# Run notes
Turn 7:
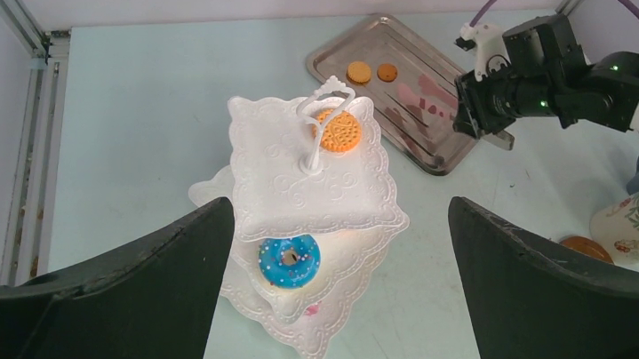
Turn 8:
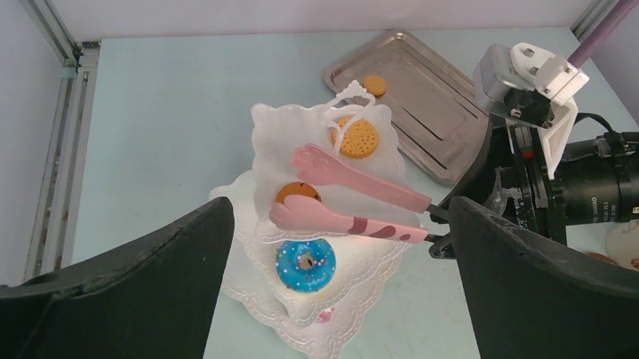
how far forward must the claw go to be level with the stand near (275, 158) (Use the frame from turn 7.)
Around 14.5cm.
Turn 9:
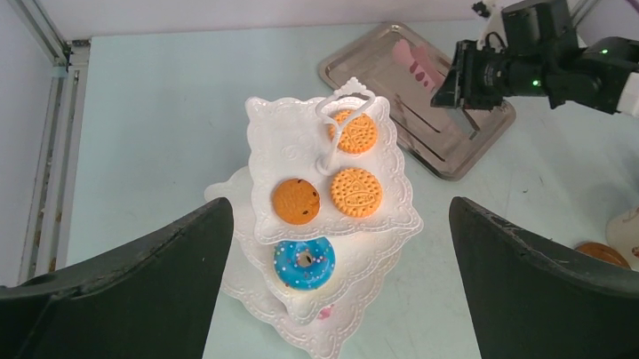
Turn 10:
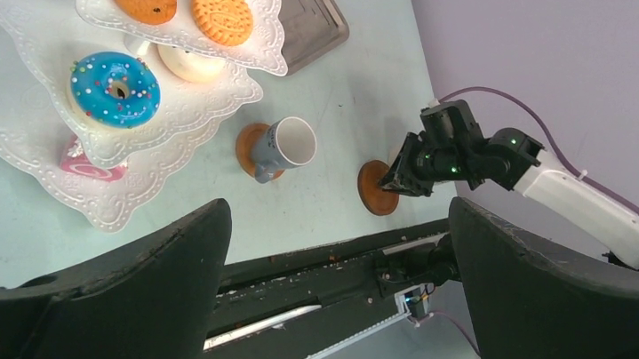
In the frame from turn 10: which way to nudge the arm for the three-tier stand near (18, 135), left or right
Left.
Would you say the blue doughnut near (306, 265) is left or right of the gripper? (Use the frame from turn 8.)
Left.
